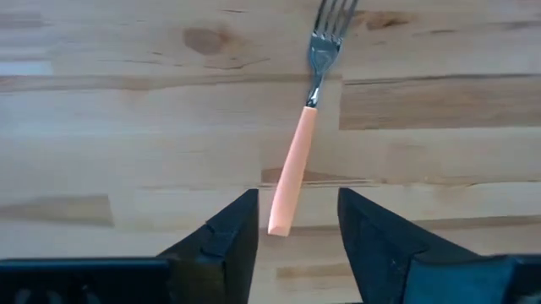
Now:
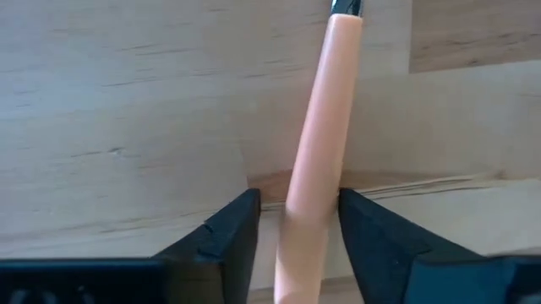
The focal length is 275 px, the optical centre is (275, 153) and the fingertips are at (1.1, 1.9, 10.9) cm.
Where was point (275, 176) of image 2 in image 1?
[275, 169]
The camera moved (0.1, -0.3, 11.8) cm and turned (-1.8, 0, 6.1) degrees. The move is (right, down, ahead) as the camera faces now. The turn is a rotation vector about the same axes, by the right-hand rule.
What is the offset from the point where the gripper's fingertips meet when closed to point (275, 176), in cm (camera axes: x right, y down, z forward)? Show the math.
Match in image 1: (275, 169)
Lens distortion: small
Corrected for the turn = (275, 169) rotated by (1.8, 0, -6.1) degrees = (276, 160)
Disparity in y = 160 - 176 = -16 px
Pixels from centre = 160 - 153 = 7 px
Depth = (focal length * move down - pixels from centre * move ahead) / disparity = (275 * (-0.3) - 7 * 11.8) / (-16) = (-82.5 - 82.6) / (-16) = -165.1 / (-16) = 10.3 cm
Right of the camera = (x - centre x) * depth / focal length = (275 - 275) * 10.3 / 275 = 0.0 cm
Down from the camera = (y - centre y) * depth / focal length = (176 - 153) * 10.3 / 275 = 0.9 cm
Offset = (right, down, depth) - fingertips = (0.0, 0.9, 10.3) - (1.1, 1.9, 10.9) = (-1.1, -1.0, -0.6) cm
Would the fingertips close on that exact spot? maybe
